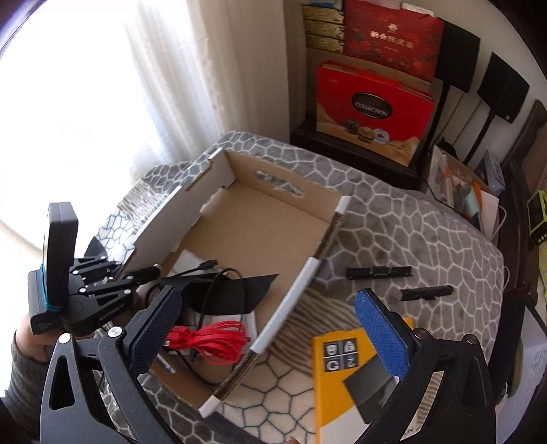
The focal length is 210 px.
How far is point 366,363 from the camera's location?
0.471ft

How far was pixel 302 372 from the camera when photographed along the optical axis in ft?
0.585

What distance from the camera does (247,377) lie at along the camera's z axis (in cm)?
18.0

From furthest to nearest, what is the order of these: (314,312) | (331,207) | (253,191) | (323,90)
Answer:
(323,90) > (253,191) > (331,207) > (314,312)

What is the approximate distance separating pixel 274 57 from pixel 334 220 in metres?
0.419

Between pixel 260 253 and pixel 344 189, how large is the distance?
149mm

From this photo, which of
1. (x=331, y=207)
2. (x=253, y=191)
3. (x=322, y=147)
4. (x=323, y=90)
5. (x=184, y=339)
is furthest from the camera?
(x=322, y=147)

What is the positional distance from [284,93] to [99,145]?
468 mm

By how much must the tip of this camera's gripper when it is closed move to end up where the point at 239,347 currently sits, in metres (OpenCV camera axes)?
(-0.028, 0.074, 0.040)

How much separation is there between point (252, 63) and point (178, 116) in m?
0.200

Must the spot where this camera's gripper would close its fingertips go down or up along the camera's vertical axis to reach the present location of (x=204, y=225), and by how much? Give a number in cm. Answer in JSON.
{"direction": "up", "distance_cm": 3.8}

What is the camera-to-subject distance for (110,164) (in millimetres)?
378

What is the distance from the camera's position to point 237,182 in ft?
1.026

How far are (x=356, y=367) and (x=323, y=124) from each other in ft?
2.112

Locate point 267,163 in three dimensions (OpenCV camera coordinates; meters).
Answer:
(-0.001, -0.076, 0.244)

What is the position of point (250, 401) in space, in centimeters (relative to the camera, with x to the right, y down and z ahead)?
(-1.9, 18.4, 16.5)

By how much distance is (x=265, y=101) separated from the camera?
1.494ft

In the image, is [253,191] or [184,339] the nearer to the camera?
[184,339]

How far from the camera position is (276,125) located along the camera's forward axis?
536mm

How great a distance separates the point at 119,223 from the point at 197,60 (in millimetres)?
372

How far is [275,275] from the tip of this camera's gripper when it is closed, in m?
0.111

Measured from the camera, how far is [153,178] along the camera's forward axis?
0.427m

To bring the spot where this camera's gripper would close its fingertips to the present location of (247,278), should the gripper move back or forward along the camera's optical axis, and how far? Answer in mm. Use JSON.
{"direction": "forward", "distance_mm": 98}

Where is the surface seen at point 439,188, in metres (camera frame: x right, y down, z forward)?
(0.494, -0.113, 0.456)

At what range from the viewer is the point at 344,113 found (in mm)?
520

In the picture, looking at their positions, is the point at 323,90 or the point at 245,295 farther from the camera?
the point at 323,90

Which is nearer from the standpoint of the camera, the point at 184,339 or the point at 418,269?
the point at 184,339
